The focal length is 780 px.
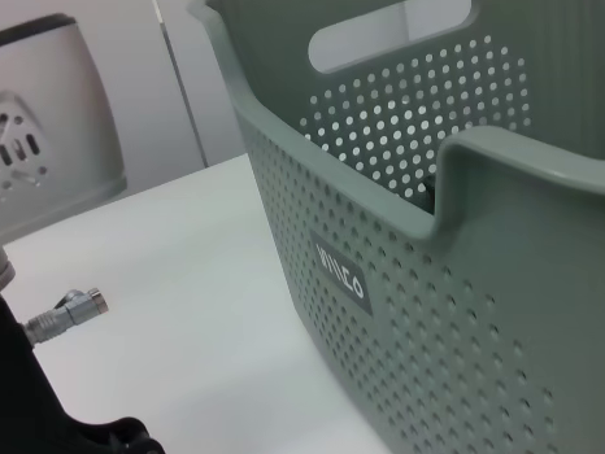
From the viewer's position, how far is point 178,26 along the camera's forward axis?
773 millimetres

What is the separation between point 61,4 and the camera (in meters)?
0.735

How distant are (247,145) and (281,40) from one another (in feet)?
0.236

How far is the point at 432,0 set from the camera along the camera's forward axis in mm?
742

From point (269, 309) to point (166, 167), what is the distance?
0.362 m

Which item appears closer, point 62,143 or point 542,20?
point 62,143

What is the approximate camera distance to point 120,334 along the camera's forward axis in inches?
20.43

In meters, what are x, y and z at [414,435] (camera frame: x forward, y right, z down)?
(0.309, 0.045, 0.083)

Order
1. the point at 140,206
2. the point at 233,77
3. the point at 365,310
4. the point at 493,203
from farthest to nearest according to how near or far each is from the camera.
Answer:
the point at 140,206, the point at 233,77, the point at 365,310, the point at 493,203

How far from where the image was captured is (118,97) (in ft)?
2.575

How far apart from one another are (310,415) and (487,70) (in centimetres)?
24.9

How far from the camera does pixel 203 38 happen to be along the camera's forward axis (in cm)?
78.5

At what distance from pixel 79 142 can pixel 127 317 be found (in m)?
0.318

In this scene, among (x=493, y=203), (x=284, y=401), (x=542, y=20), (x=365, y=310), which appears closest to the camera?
(x=493, y=203)

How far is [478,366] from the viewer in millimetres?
239

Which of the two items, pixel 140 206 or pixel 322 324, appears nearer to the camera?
pixel 322 324

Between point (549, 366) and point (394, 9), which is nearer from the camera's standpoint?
point (549, 366)

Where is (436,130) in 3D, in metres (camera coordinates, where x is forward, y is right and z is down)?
(0.509, 0.087, -0.063)

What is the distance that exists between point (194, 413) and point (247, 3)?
224mm

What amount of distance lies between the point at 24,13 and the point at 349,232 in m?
0.550

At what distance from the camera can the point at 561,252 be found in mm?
175

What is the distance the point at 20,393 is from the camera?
0.262 meters

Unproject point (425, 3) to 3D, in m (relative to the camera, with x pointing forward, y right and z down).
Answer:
(0.755, 0.117, -0.212)
